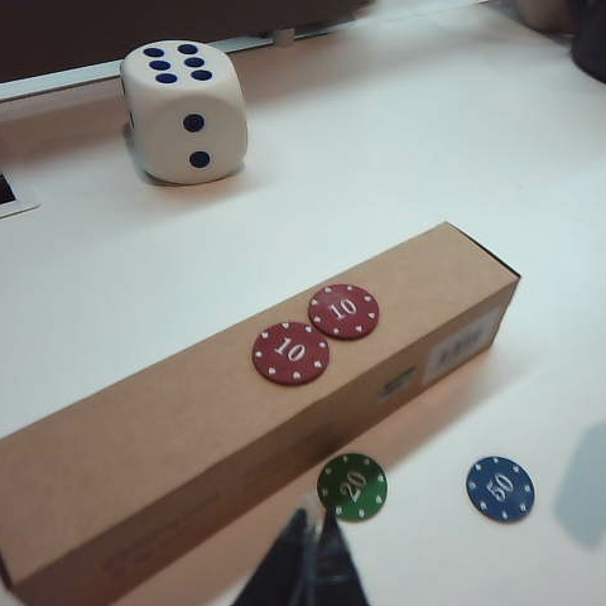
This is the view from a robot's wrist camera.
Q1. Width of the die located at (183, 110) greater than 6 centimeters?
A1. yes

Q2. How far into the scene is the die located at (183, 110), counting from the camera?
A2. approximately 41.9 centimeters

